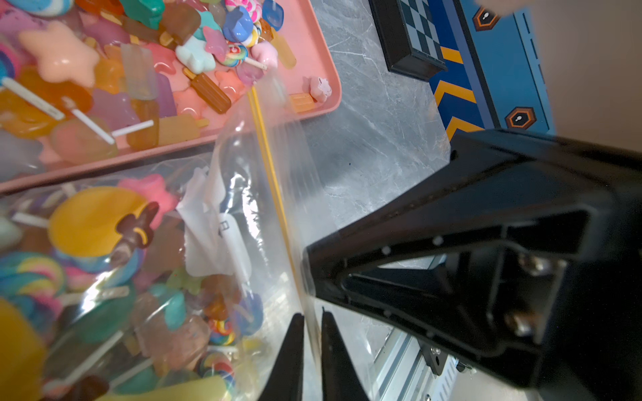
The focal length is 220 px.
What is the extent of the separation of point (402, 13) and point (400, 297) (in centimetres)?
39.5

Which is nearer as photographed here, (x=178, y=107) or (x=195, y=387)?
(x=195, y=387)

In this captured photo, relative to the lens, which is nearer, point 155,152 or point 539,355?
point 539,355

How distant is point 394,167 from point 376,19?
227 mm

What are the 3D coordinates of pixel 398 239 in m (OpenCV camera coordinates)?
(0.028, 0.013, 0.074)

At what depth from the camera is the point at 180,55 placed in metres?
0.144

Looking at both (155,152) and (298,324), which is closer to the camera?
(298,324)

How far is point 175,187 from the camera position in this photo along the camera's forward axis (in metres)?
0.104

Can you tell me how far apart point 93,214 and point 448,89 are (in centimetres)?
62.0

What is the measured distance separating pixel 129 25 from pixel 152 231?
115 millimetres

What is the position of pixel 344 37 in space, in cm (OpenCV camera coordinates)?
(4.0, -19.4, 29.2)

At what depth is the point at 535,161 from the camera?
70 millimetres

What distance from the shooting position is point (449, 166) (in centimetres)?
8.9

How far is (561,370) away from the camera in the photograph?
6.7cm

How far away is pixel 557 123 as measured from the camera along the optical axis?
0.413 metres

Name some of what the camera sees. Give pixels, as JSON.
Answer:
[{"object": "yellow zip strips", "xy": [268, 156]}]

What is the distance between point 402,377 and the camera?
24.4 cm

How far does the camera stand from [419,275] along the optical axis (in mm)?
101
